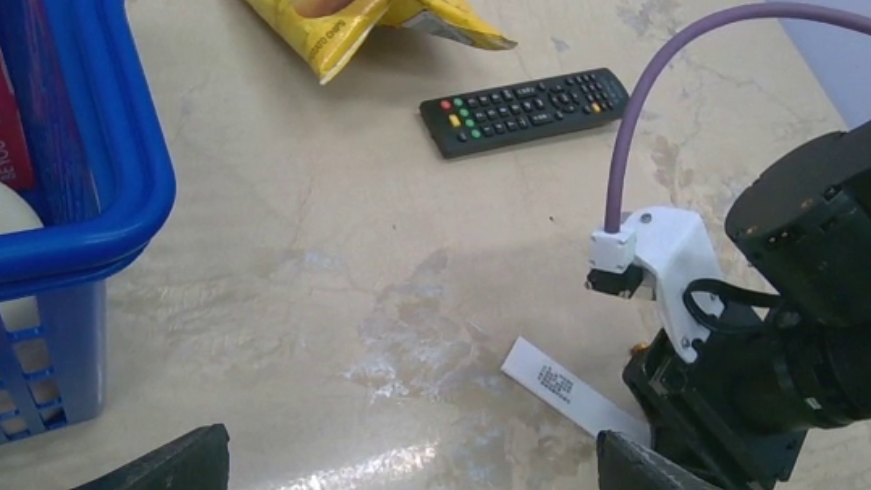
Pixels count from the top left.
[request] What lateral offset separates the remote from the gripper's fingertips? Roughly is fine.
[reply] 47 mm to the right
